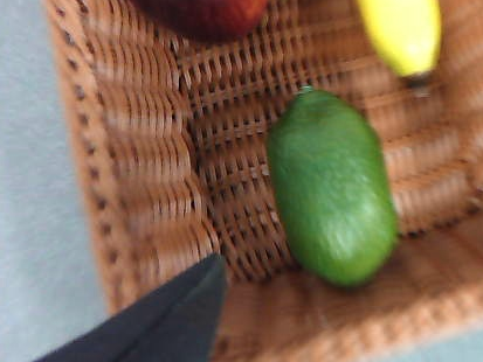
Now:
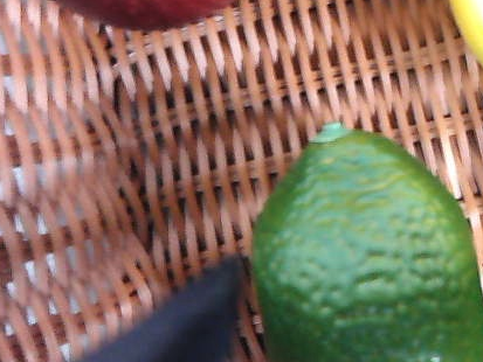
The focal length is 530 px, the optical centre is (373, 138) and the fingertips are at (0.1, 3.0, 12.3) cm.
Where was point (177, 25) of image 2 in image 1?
[221, 43]
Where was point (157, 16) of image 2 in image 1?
[219, 33]
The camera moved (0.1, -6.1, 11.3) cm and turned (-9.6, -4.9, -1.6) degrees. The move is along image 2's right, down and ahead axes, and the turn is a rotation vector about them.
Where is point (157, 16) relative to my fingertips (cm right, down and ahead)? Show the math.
In image 1: (219, 33)
Lens distortion: small
With the camera's turn undone = (219, 33) rotated by (9.6, 4.9, 1.6) degrees = (265, -64)
Disparity in x = 265 - 157 = 108 px
Pixels from centre = 265 - 373 = -108 px
Depth = (focal length · move right - pixels from centre · move ahead) / disparity = (530 · 0.1 - (-108) · 11.3) / 108 = (53 - (-1220.4)) / 108 = 1273.4 / 108 = 11.8 cm
Right of the camera = (x - centre x) · depth / focal length = (157 - 373) · 11.8 / 530 = -4.8 cm
Down from the camera = (y - centre y) · depth / focal length = (16 - 138) · 11.8 / 530 = -2.7 cm
Offset = (right, down, depth) - fingertips = (-4.8, -2.7, 11.8) - (0.1, 3.0, 12.3) = (-4.9, -5.7, -0.5) cm
Would closing now pinch that exact spot? no
